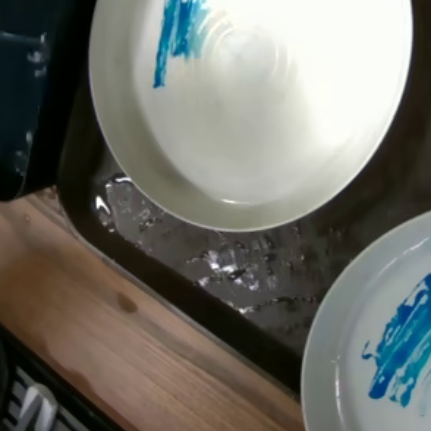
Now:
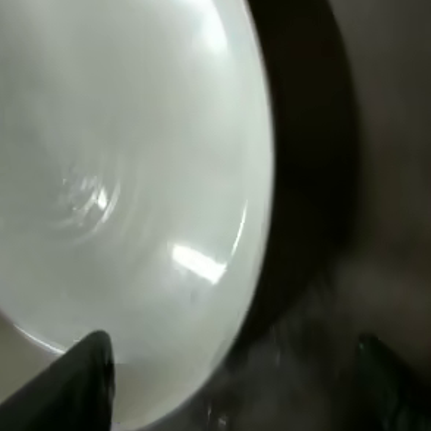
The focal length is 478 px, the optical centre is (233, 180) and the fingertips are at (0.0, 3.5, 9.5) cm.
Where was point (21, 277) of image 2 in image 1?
[205, 150]
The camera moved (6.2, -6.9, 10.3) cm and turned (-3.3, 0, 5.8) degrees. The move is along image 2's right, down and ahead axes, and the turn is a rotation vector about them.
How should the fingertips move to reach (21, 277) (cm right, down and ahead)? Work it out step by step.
In image 1: (205, 150)
Lens distortion: small
With the camera's turn undone = (205, 150) rotated by (3.3, 0, -5.8) degrees = (201, 125)
Parallax in x = 201 − 21 = 180 px
Pixels from centre = 201 − 233 = -32 px
Depth = (focal length × move right − pixels from centre × move ahead) / parallax = (478 × 6.2 − (-32) × 10.3) / 180 = (2963.6 − (-329.6)) / 180 = 3293.2 / 180 = 18.3 cm
Right of the camera = (x − centre x) × depth / focal length = (21 − 233) × 18.3 / 478 = -8.1 cm
Down from the camera = (y − centre y) × depth / focal length = (277 − 180) × 18.3 / 478 = 3.7 cm
Offset = (right, down, depth) − fingertips = (-8.1, 3.7, 18.3) − (0.0, 3.5, 9.5) = (-8.1, 0.2, 8.8) cm
Between the fingers? no
